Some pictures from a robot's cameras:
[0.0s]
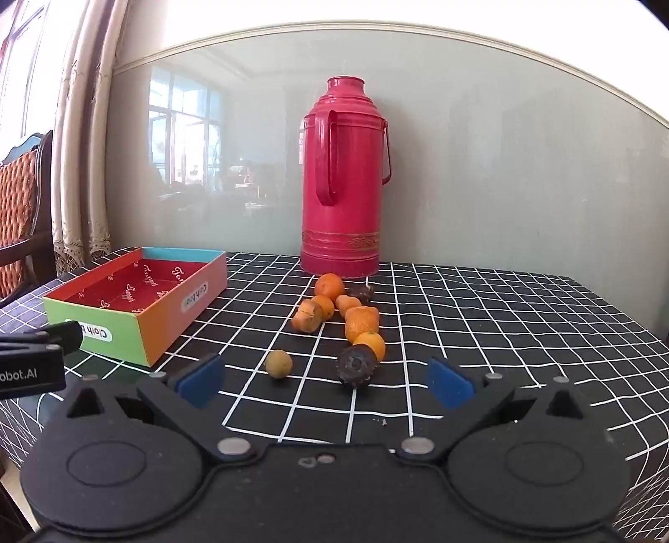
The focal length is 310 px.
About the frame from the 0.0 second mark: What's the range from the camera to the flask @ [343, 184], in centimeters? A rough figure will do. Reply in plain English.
In camera coordinates, the flask @ [343, 184] has a depth of 47 cm.
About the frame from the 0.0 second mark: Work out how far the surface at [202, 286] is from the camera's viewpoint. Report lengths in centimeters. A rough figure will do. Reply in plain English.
Relative to the camera, the surface at [202, 286] sits at a depth of 37 cm.
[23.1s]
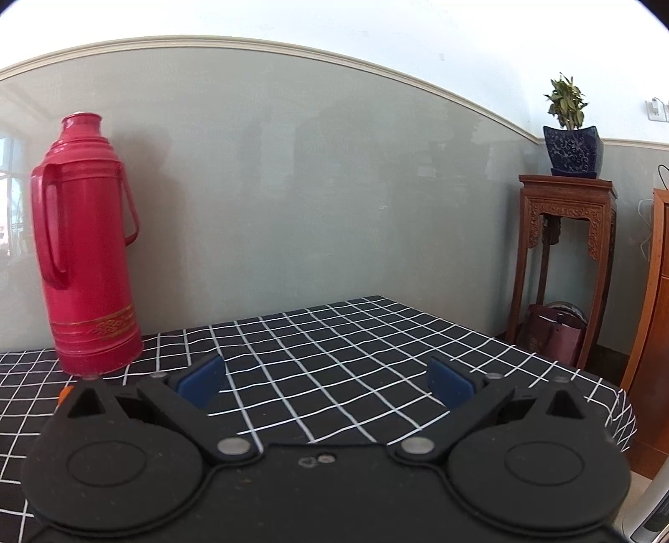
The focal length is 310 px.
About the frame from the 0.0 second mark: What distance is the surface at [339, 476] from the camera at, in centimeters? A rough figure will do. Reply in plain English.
The surface at [339, 476] sits 5 cm from the camera.
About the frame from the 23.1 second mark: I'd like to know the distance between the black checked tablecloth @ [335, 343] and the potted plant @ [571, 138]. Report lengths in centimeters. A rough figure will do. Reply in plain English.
The vector from the black checked tablecloth @ [335, 343] to the potted plant @ [571, 138] has a length of 87 cm.
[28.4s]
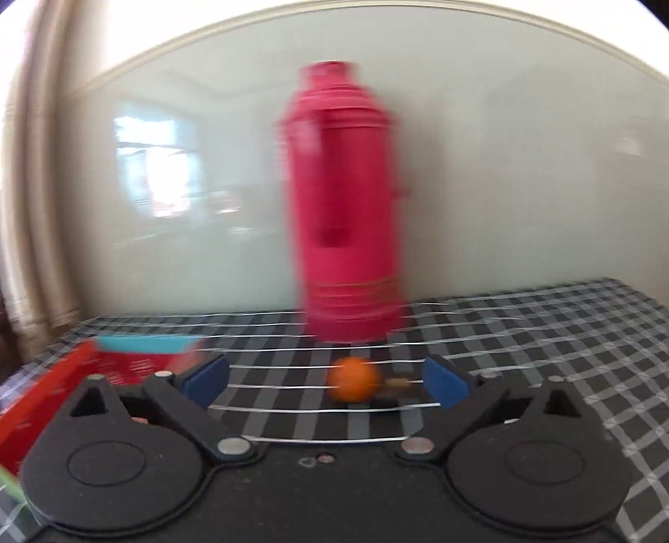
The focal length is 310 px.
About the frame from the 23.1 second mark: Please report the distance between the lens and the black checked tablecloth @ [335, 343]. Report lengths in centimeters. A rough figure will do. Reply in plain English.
The black checked tablecloth @ [335, 343] has a depth from the camera of 44 cm.
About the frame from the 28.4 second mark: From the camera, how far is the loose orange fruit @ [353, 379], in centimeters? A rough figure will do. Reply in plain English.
The loose orange fruit @ [353, 379] lies at roughly 26 cm from the camera.
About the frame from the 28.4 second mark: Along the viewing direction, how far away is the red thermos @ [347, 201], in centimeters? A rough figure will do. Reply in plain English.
From where the picture was taken, the red thermos @ [347, 201] is about 33 cm away.
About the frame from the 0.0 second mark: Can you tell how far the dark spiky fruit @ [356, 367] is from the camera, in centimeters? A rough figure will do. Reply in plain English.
The dark spiky fruit @ [356, 367] has a depth from the camera of 25 cm.
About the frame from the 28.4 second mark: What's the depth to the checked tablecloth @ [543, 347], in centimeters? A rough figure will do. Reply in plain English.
The distance between the lens and the checked tablecloth @ [543, 347] is 30 cm.
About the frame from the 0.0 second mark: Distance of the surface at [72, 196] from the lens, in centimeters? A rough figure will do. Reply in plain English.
From where the picture was taken, the surface at [72, 196] is about 55 cm away.
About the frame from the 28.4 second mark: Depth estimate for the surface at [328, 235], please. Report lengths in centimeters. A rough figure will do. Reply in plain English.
The range from the camera to the surface at [328, 235] is 33 cm.
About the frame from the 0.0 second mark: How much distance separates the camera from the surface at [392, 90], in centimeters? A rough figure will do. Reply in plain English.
Measured from the camera, the surface at [392, 90] is 54 cm away.
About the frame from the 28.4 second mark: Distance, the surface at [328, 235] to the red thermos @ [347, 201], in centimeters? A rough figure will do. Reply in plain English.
The estimated distance from the red thermos @ [347, 201] to the surface at [328, 235] is 4 cm.
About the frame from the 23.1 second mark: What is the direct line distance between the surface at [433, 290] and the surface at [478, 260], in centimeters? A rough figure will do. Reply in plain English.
The surface at [433, 290] and the surface at [478, 260] are 22 cm apart.
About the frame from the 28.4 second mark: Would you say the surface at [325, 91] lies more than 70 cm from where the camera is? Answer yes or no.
No.
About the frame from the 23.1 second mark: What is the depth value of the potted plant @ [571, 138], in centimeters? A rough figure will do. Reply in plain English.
The depth at the potted plant @ [571, 138] is 61 cm.
